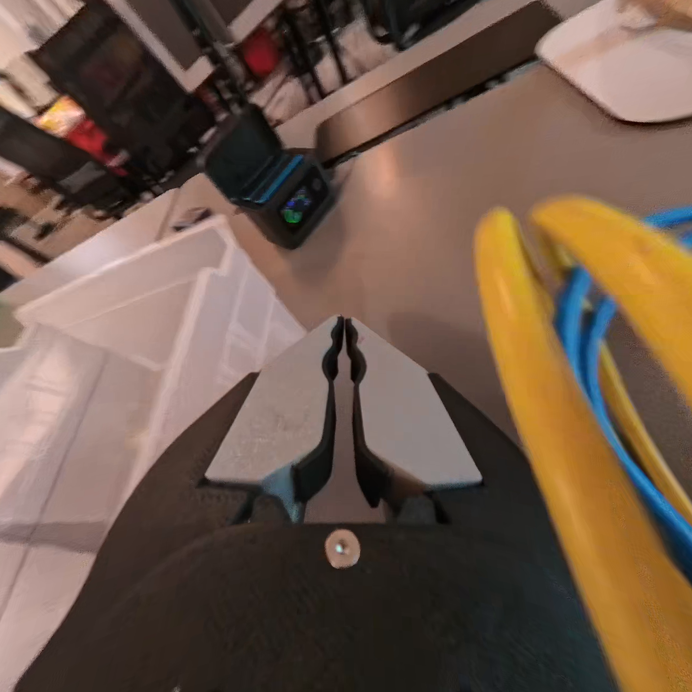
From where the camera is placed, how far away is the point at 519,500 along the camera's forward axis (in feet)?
0.200

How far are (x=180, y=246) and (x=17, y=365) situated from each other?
0.180 metres

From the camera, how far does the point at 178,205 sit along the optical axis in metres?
0.468

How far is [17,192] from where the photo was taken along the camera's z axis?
14.284ft

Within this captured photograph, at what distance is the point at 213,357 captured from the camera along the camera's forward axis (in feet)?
0.413

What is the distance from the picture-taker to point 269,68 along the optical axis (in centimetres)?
323.1

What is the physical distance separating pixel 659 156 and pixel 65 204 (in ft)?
22.023

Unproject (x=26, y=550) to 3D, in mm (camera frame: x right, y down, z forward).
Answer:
(-275, 176, 250)

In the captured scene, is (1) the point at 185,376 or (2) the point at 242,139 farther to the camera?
(2) the point at 242,139

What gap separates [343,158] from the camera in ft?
1.055

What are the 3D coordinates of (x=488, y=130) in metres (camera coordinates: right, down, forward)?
(0.117, -0.177, 0.238)

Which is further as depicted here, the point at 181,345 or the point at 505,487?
the point at 181,345

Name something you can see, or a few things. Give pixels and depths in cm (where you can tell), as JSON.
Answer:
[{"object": "lit screen", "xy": [296, 208], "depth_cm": 25.7}, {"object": "clear plastic bin", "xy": [123, 337]}]

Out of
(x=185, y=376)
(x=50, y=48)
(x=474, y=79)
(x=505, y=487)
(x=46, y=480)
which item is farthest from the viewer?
(x=50, y=48)

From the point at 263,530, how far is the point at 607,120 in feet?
0.982

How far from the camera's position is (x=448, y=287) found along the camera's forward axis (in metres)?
0.191

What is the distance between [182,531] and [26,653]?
30.2 cm

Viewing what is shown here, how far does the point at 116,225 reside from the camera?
0.563 metres
